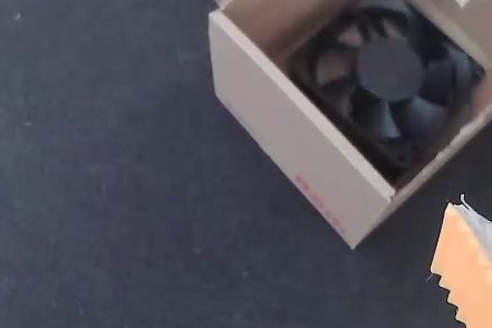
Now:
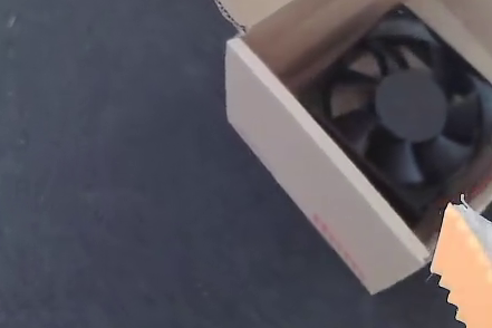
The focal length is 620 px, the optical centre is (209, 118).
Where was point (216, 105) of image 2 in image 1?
[206, 83]
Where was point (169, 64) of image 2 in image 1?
[162, 48]
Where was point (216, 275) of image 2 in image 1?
[210, 236]
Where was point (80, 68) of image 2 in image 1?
[81, 56]
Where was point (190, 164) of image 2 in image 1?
[183, 137]
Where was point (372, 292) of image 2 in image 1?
[352, 247]
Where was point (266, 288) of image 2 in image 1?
[256, 247]
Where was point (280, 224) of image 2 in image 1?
[267, 188]
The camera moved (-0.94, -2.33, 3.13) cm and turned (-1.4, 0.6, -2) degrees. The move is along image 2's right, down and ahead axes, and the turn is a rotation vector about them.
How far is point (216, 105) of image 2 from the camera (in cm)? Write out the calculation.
Match in image 1: (206, 83)
Lens distortion: small
With the camera's turn undone = (206, 83) rotated by (1.4, -0.6, 2) degrees = (201, 68)
Shift in y = 68 - 105 = -37 px
Pixels from centre = 68 - 118 = -50 px
Depth = (focal length * move down - pixels from centre * move ahead) / shift = (620 * (-2.33) - (-50) * 3.13) / (-37) = (-1444.6 - (-156.5)) / (-37) = -1288.1 / (-37) = 34.8 cm
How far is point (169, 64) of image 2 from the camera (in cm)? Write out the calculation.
Match in image 1: (162, 48)
Lens distortion: small
With the camera's turn undone = (162, 48) rotated by (1.4, -0.6, 2) degrees = (158, 31)
Shift in y = 31 - 64 = -33 px
Pixels from centre = 31 - 118 = -87 px
Depth = (focal length * move down - pixels from centre * move ahead) / shift = (620 * (-2.33) - (-87) * 3.13) / (-33) = (-1444.6 - (-272.31)) / (-33) = -1172.29 / (-33) = 35.5 cm
